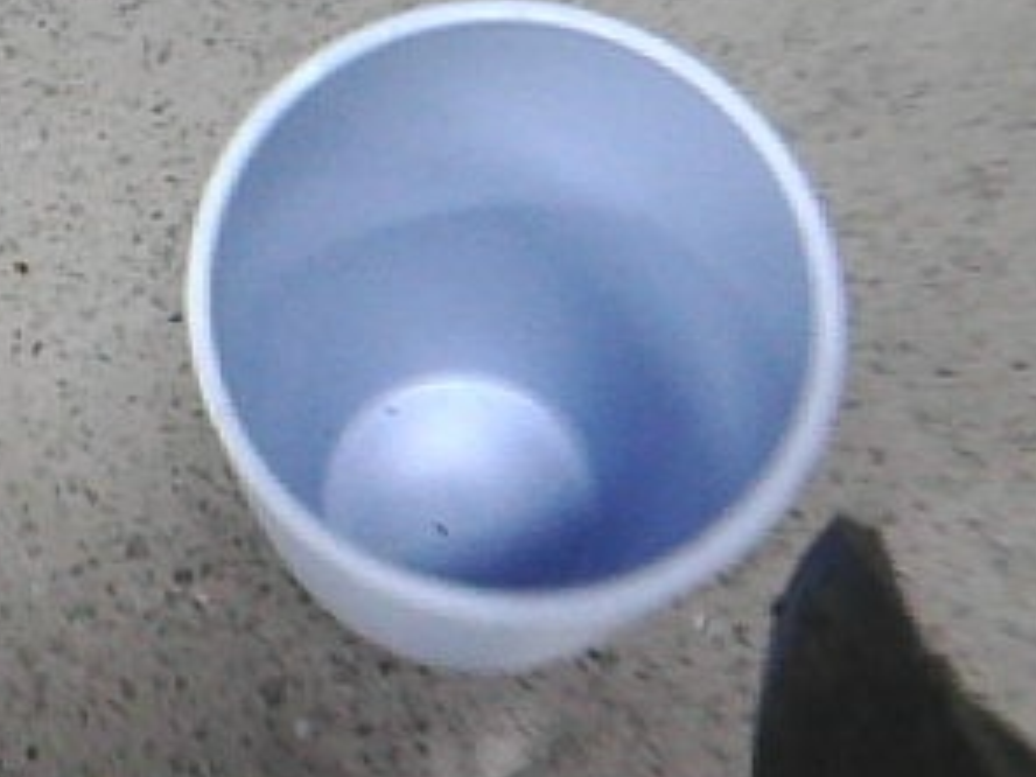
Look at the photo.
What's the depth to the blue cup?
27.8 centimetres.
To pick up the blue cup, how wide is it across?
7.7 centimetres.
